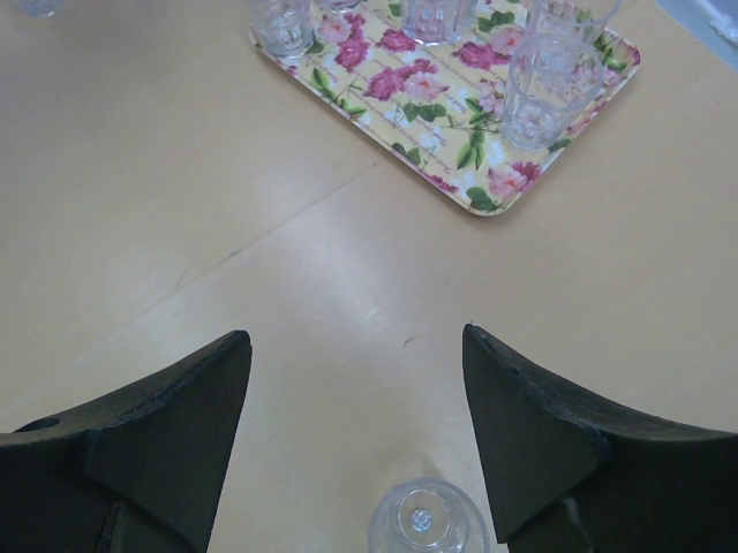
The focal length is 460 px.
Input: After the gripper moves 10 cm in its pointing direction, are the fingertips short of the point level with the floral tray at (x=429, y=103)? True or false?
Output: True.
Input: If the robot picked up the floral tray at (x=429, y=103), would it need to carry it left or right to reach the small tumbler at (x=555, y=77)?
Output: right
